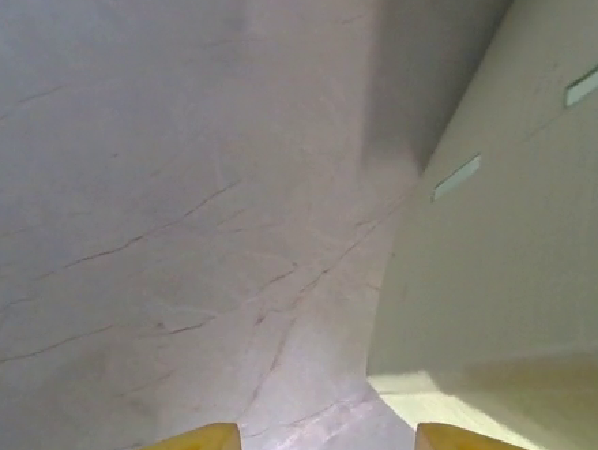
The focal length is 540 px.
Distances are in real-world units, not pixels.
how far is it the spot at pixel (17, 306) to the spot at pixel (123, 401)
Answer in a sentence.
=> The Euclidean distance from the spot at pixel (17, 306) to the spot at pixel (123, 401) measures 29 mm.
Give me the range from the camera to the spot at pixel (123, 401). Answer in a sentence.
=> The camera's distance to the spot at pixel (123, 401) comes out to 115 mm.
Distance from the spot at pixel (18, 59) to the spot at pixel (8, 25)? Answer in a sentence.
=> The spot at pixel (18, 59) lies at a distance from the spot at pixel (8, 25) of about 7 mm.
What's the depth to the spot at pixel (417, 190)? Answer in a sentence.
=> The range from the camera to the spot at pixel (417, 190) is 162 mm.
